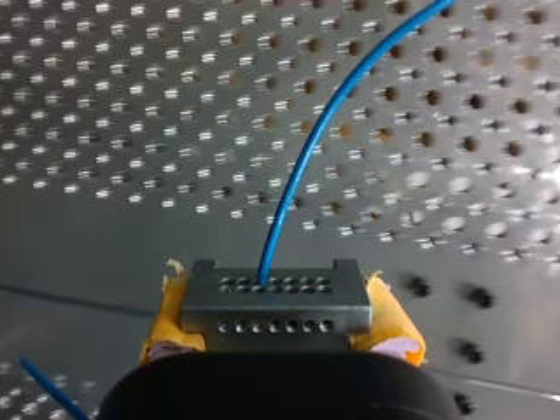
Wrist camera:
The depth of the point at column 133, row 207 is 0.297 m.
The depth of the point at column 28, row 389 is 0.334 m.
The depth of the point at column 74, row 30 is 0.286 m.
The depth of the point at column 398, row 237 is 0.271 m.
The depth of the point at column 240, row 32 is 0.269 m.
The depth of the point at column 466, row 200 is 0.261 m.
